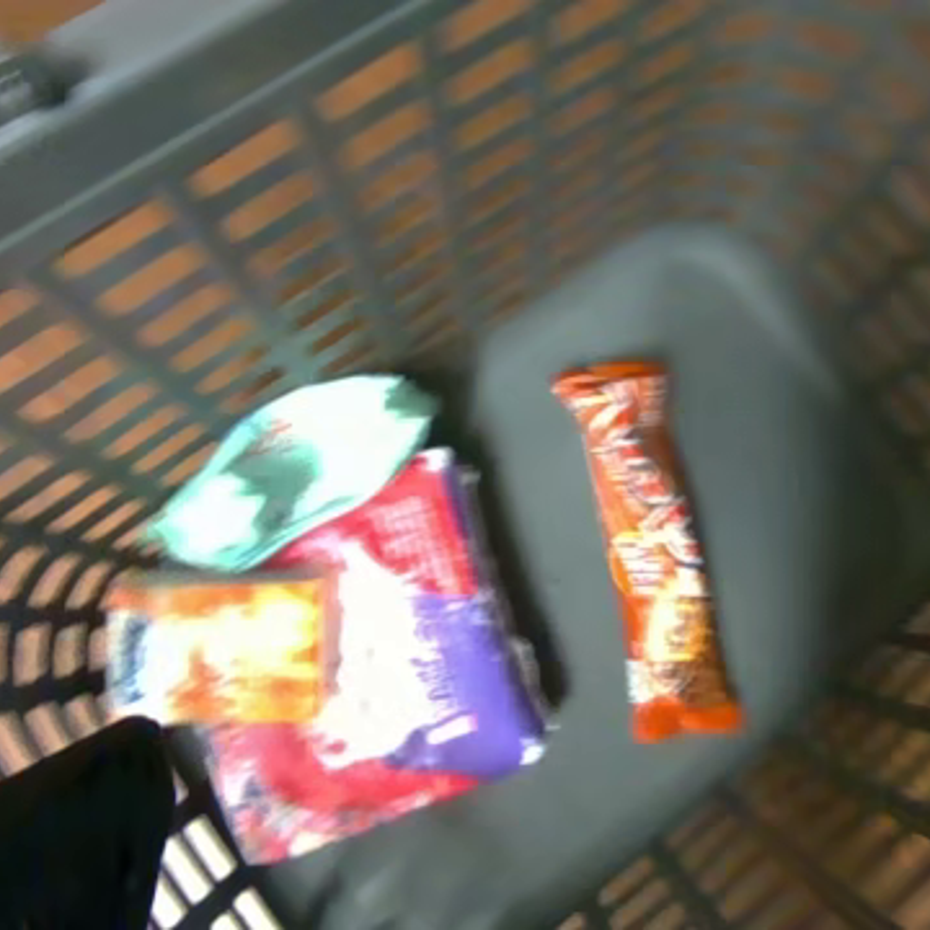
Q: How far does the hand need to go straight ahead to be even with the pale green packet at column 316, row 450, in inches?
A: 9 in
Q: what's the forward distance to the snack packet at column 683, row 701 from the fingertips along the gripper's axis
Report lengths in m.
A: 0.21 m
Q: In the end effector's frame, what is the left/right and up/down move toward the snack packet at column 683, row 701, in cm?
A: 5 cm to the right and 18 cm down
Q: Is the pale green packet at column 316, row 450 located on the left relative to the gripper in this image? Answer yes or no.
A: Yes
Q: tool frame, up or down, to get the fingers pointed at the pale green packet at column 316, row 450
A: Down
